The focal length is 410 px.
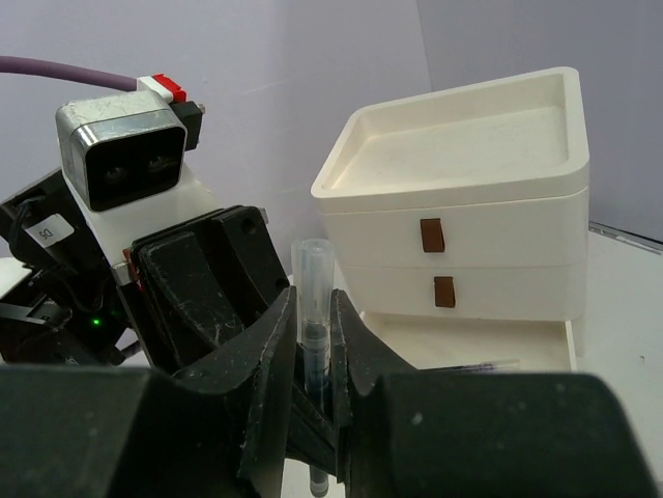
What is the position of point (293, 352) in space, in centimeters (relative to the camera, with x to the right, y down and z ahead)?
(-1.2, 3.2, 13.3)

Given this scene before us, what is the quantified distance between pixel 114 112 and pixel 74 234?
0.324 ft

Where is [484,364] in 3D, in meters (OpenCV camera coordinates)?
(0.185, 0.132, 0.489)

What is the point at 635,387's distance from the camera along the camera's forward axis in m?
0.420

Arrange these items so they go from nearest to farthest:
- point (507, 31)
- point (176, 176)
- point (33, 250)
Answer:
point (176, 176) → point (33, 250) → point (507, 31)

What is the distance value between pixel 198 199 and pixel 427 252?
0.906ft

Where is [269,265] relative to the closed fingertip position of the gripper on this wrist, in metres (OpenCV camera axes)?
(-0.023, -0.012, 0.042)

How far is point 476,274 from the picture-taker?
16.71 inches

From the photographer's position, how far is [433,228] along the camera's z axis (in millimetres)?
404

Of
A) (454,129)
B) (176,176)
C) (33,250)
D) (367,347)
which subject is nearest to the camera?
(367,347)

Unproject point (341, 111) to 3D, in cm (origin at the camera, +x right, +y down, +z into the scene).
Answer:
(1.8, -27.2, 76.8)

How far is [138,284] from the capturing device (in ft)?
0.576

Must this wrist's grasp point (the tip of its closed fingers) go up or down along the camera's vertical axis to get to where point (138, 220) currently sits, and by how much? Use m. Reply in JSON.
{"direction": "up", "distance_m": 0.032}

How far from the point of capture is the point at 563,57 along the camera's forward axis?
576 mm

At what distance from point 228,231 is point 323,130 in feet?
2.055

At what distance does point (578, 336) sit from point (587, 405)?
0.493 meters

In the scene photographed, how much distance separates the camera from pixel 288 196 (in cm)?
78.5

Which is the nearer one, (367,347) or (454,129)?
(367,347)

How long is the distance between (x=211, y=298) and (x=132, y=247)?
3.9 centimetres

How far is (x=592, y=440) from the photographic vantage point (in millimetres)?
31

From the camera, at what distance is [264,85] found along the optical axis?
2.265ft

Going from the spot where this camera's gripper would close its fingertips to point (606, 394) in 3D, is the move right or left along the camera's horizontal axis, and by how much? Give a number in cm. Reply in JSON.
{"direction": "right", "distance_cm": 2.9}

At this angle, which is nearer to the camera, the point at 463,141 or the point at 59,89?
the point at 463,141

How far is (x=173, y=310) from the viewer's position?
171 millimetres

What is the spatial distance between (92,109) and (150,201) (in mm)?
48

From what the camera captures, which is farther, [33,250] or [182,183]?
[33,250]

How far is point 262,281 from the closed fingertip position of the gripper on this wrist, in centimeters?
4.5
